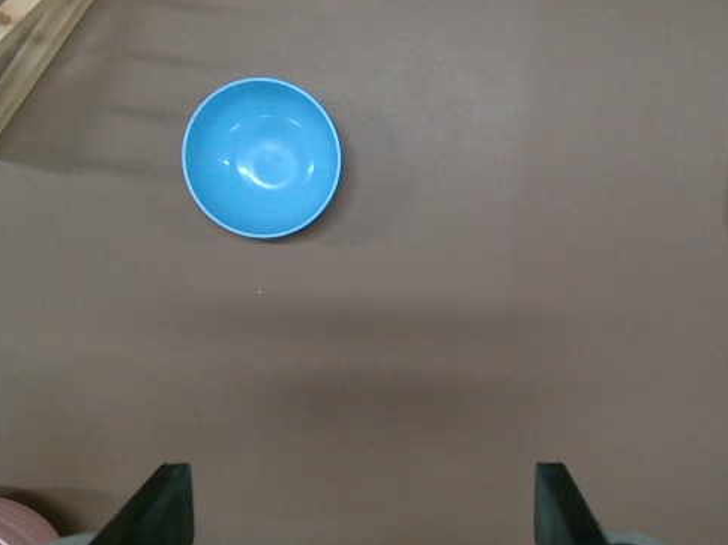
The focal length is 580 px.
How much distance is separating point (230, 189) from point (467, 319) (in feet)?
0.829

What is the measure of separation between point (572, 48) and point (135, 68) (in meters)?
0.404

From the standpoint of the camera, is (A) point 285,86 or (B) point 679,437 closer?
(A) point 285,86

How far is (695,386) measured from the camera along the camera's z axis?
1.836 ft

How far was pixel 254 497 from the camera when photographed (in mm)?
597

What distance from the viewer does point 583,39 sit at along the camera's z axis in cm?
51.8

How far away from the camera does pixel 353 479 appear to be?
1.934ft

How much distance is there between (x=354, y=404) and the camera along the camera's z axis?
0.578 meters

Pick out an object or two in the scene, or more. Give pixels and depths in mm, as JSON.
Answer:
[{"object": "blue bowl", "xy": [260, 159], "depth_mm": 535}]

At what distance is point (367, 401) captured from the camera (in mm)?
577

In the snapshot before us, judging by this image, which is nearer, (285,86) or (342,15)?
(285,86)

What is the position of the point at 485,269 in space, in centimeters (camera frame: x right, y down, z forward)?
(11.7, -0.3, 55.3)

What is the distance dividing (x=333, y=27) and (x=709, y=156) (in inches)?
14.72

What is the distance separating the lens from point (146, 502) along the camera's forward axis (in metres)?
0.132

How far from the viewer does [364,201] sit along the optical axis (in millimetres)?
549

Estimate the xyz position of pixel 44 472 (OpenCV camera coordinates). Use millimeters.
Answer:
(-318, 199, 604)

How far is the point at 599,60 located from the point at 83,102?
1.577 feet
